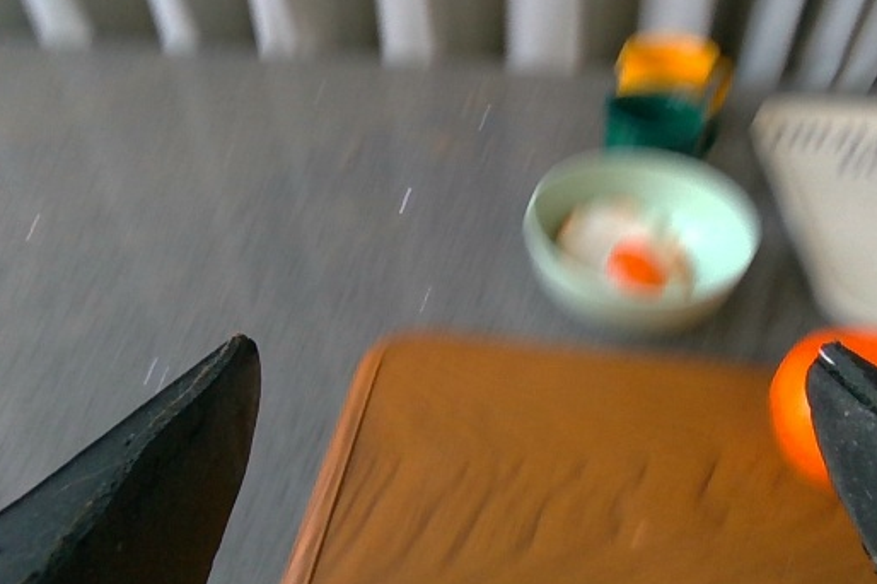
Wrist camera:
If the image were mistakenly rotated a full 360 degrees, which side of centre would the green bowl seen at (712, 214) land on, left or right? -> Right.
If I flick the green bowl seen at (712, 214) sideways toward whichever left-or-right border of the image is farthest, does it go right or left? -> Left.
